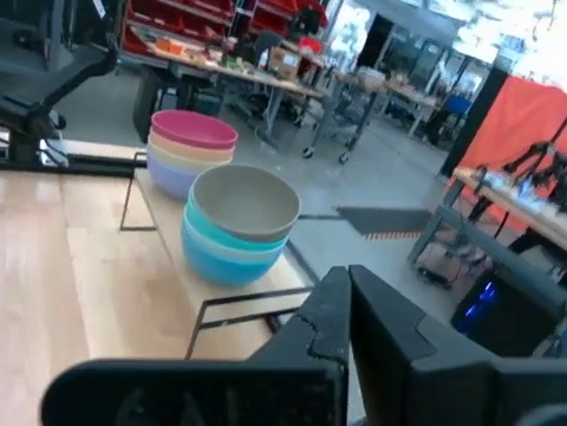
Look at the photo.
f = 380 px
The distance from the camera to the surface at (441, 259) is 316.9 cm.
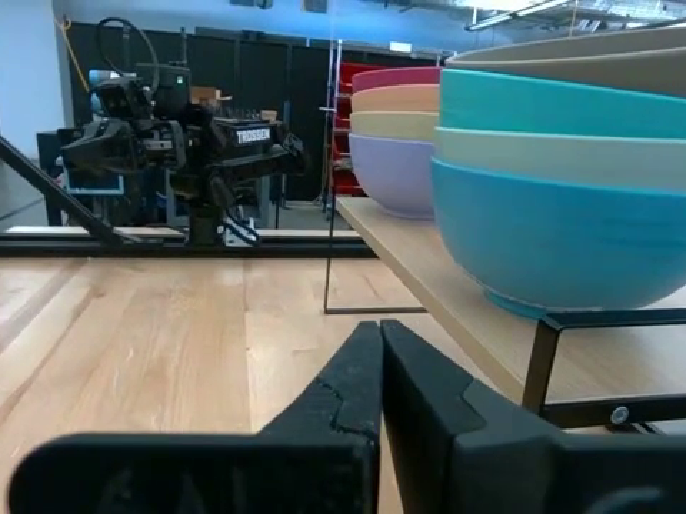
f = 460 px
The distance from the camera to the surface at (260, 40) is 473.2 cm.
